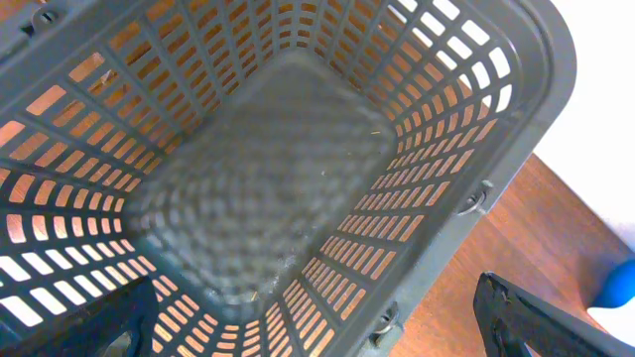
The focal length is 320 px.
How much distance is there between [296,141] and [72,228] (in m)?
0.282

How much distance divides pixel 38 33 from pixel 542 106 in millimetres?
334

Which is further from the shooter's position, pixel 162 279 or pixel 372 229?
pixel 162 279

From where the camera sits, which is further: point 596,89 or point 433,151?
point 596,89

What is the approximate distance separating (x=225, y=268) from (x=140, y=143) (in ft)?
0.625

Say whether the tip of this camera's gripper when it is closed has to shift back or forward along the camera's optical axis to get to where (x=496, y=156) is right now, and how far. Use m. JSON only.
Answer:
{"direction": "forward", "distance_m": 0.124}

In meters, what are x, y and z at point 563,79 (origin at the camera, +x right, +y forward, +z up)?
(0.170, 0.223, 0.070)

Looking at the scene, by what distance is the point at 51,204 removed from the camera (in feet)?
0.967

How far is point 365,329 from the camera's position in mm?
194

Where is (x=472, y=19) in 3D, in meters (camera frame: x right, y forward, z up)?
(0.126, 0.263, 0.132)

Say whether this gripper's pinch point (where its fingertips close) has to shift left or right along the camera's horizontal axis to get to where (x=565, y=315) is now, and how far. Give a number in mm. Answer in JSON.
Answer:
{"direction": "right", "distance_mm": 54}

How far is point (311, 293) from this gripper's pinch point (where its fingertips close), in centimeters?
24.7

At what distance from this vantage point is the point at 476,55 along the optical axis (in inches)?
11.04

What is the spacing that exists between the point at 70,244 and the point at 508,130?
1.289 ft

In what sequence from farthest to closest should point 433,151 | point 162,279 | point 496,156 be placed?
point 162,279 → point 433,151 → point 496,156

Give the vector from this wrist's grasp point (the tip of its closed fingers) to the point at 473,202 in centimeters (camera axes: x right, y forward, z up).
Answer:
(10.1, 11.4, 1.8)

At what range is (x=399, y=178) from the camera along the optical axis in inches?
14.94

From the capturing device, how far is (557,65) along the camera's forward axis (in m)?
0.223

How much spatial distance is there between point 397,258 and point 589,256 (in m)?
0.513

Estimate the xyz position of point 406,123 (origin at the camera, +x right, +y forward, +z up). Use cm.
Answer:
(12.4, 46.0, 8.0)

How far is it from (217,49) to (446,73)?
0.245 metres

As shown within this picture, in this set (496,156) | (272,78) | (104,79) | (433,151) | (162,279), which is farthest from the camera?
(272,78)

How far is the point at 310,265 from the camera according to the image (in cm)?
42.4

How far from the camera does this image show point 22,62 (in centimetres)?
19.9

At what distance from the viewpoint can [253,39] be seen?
39.7cm

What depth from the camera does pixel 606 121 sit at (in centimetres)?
43.3
